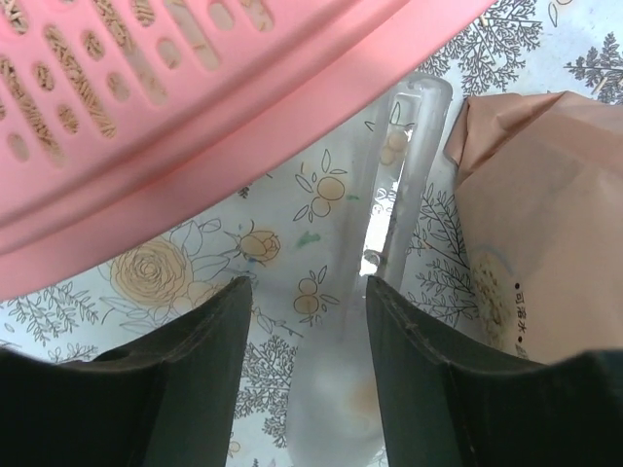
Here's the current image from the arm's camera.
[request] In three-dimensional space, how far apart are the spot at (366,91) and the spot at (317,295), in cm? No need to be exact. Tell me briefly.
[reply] Going straight from the spot at (366,91) to the spot at (317,295) covers 13 centimetres.
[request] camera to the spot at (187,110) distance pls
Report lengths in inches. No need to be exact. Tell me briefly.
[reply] The camera is separated from the spot at (187,110) by 3 inches.
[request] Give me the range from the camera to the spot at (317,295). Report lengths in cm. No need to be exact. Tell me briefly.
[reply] The depth of the spot at (317,295) is 20 centimetres.
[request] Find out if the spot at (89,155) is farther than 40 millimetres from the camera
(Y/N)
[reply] Y
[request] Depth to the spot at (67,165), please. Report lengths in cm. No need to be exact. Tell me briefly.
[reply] From the viewpoint of this photo, the spot at (67,165) is 8 centimetres away.
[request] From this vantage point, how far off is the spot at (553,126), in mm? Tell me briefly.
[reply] Along the camera's viewing axis, the spot at (553,126) is 134 millimetres out.
